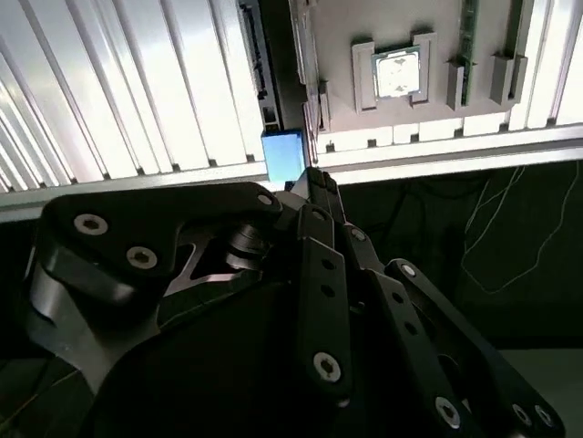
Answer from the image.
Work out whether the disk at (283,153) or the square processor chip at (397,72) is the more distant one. The more distant is the square processor chip.
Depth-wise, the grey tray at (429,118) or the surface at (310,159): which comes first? The surface at (310,159) is nearer.
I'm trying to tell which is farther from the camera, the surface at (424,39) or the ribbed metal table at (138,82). The ribbed metal table at (138,82) sits farther back.
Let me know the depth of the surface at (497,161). Somewhere near 0.343 meters.
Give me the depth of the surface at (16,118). Its depth is about 0.352 meters.
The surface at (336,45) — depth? It's 0.290 meters away.
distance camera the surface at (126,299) Somewhere near 0.068 meters.
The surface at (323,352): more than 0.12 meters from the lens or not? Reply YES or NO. NO
